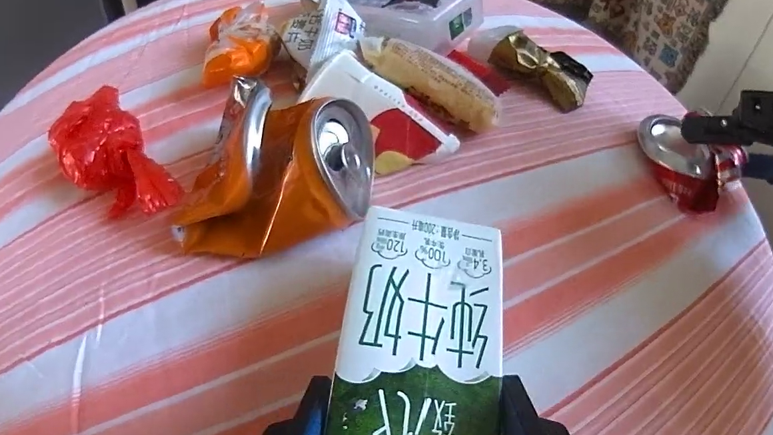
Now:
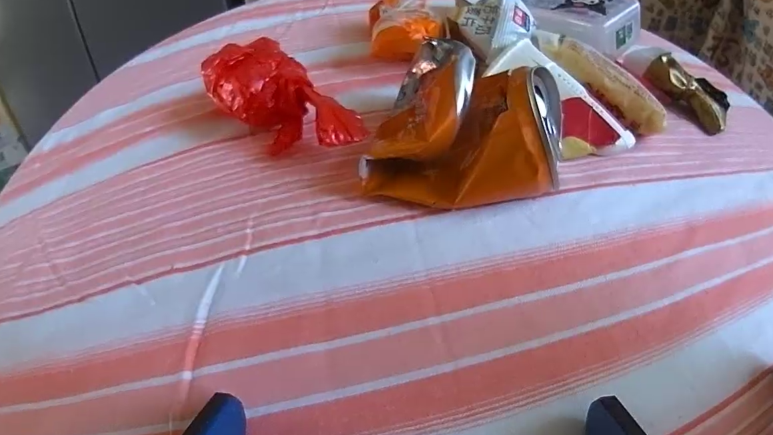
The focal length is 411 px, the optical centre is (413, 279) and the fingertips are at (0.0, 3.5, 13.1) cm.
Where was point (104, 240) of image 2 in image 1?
out of view
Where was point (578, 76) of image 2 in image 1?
[401, 81]
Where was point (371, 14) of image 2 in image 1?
[212, 32]
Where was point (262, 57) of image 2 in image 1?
[96, 120]
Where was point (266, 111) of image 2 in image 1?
[102, 179]
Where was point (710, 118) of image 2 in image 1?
[564, 95]
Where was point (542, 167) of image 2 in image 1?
[332, 208]
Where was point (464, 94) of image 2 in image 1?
[253, 150]
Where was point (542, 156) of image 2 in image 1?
[330, 199]
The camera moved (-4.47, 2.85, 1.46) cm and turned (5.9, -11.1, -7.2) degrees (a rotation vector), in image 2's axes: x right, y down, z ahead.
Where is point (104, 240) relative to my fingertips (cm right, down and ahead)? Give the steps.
In image 1: out of view, so can't triangulate
Depth by eye: about 15.0 cm
Right of the camera: about -14.2 cm
Down from the camera: about -1.8 cm
Offset = (right, down, depth) - fingertips = (-14.2, -1.8, 15.0) - (0.0, 3.5, 13.1) = (-14.2, -5.3, 1.9) cm
Between the fingers? no
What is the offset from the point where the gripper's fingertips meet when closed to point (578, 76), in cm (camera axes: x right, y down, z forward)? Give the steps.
In image 1: (401, 81)
Lens distortion: too large to triangulate
Depth by eye: about 19.0 cm
Right of the camera: about 9.0 cm
Down from the camera: about -11.0 cm
Offset = (right, down, depth) - fingertips = (9.0, -11.0, 19.0) - (0.0, 3.5, 13.1) = (9.0, -14.5, 5.9) cm
Between the fingers? no
